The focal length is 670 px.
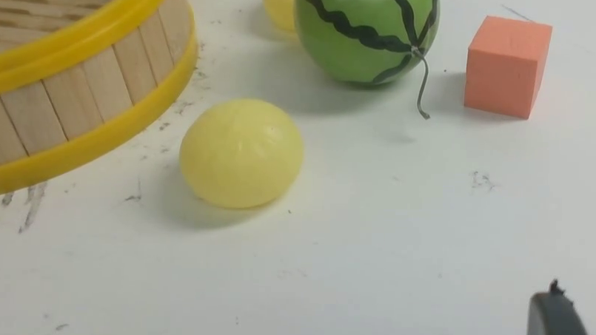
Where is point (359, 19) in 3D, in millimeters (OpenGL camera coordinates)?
(29, 71, -320)

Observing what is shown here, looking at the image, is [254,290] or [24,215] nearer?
[254,290]

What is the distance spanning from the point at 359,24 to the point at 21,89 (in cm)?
15.3

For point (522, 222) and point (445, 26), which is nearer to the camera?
point (522, 222)

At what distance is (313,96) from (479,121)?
9.1cm

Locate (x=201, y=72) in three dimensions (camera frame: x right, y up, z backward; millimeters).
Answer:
(-55, 54, -395)

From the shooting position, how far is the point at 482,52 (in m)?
0.32

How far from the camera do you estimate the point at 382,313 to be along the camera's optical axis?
0.26m

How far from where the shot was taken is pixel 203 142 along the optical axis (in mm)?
294

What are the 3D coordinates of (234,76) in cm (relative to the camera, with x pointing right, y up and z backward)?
(-3.6, 5.2, -38.8)

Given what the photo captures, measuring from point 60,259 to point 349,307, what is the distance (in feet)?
0.42

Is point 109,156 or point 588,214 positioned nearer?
point 588,214

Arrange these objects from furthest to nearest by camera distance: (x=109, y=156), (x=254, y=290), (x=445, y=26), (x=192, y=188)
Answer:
1. (x=445, y=26)
2. (x=109, y=156)
3. (x=192, y=188)
4. (x=254, y=290)

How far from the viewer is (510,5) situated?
1.355ft

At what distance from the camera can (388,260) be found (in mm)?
275

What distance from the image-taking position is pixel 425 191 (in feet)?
0.99

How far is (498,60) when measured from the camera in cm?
31.4

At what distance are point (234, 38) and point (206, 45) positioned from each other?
0.02 meters

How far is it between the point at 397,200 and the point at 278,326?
0.08 meters

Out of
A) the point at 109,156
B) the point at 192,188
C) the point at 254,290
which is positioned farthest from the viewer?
the point at 109,156

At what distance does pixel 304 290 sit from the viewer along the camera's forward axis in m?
0.27

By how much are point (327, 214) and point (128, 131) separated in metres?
0.12

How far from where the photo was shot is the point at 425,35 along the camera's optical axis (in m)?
0.33
